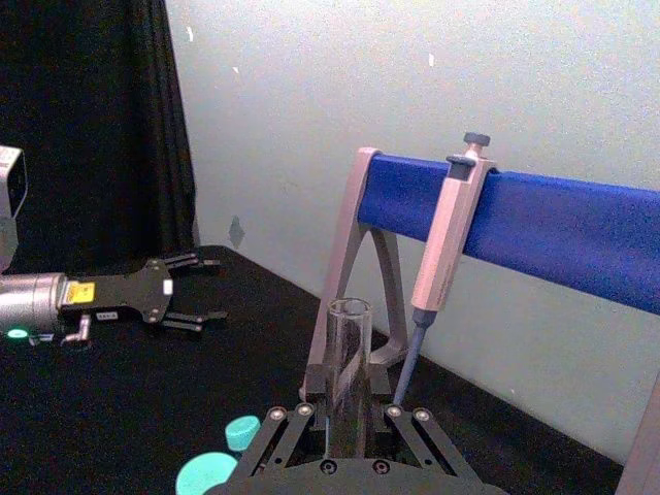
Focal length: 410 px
Say which is nearer to the lens: the spot at pixel (135, 384) or the spot at pixel (657, 381). Return JSON.
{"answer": "spot at pixel (657, 381)"}
In this photo, does the spot at pixel (77, 425) lie less than 68 cm from the point the shot was taken from? Return JSON.
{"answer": true}
Along the viewing direction, how far away is the spot at pixel (653, 120)? Answer in cm. Return JSON.
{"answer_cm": 30.8}
How far into the scene is the spot at pixel (561, 89), counting from the camera? Answer in cm. Return JSON.
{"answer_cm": 35.0}
